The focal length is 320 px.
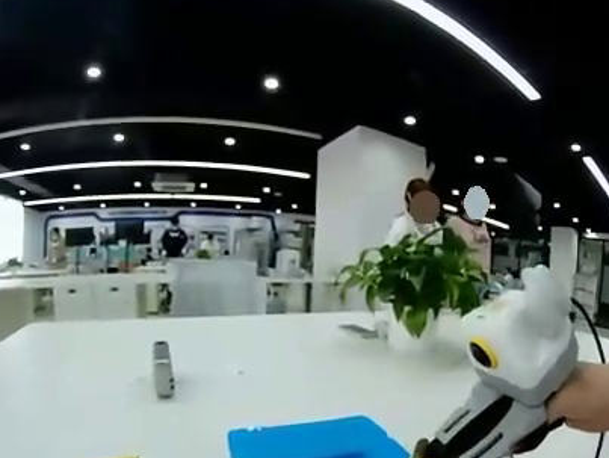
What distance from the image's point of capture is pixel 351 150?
3343mm

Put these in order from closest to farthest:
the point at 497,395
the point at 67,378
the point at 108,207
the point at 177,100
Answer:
1. the point at 497,395
2. the point at 67,378
3. the point at 177,100
4. the point at 108,207

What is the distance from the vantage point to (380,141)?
10.778ft

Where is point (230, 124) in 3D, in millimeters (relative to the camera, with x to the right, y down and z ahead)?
(-859, -1304, 3688)

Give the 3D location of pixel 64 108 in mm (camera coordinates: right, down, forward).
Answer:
(-2520, -1539, 2615)

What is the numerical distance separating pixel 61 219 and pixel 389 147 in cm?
546.5

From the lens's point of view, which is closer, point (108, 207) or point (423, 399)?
point (423, 399)

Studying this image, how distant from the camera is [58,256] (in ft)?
12.781

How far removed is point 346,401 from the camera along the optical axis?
0.472 m

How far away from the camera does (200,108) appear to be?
331.4cm

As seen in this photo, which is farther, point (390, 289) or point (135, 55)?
point (135, 55)

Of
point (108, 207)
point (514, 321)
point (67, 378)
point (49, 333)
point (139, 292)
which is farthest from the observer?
point (108, 207)

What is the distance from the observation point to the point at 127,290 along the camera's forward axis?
223.4 centimetres

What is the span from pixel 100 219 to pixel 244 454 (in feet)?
18.649

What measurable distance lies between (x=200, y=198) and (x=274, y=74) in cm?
283.0

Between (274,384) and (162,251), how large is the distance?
192.46 inches

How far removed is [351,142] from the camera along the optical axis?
11.043ft

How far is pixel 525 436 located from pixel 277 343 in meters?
0.727

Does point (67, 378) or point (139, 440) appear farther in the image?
point (67, 378)

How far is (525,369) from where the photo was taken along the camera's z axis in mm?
148

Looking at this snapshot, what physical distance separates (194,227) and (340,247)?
106.97 inches

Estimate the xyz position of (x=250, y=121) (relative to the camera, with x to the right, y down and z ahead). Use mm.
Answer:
(-625, -1330, 3705)

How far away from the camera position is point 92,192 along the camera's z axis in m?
4.820
